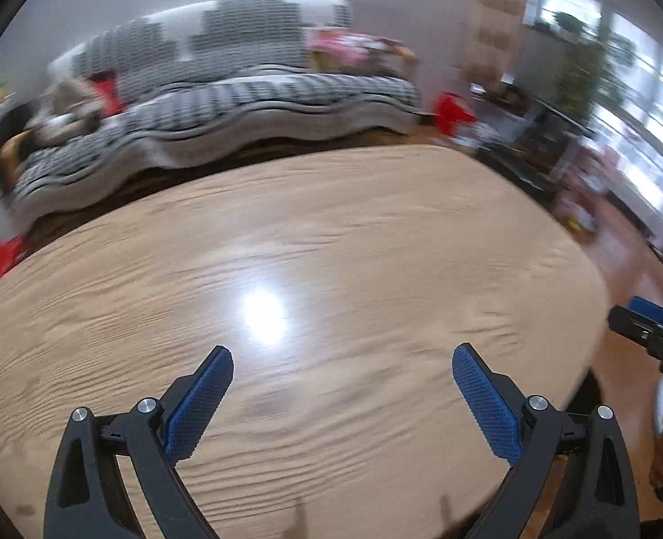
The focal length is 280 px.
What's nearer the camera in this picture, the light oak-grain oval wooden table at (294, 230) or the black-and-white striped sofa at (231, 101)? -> the light oak-grain oval wooden table
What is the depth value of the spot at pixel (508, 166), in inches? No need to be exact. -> I'd estimate 40 in.
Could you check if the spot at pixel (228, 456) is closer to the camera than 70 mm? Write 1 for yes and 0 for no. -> 0
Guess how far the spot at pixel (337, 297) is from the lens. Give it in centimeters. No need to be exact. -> Looks like 27 cm.
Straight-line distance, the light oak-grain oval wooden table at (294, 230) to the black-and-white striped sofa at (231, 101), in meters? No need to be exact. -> approx 0.67 m
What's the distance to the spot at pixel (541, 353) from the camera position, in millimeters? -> It's roughly 227 mm from the lens.
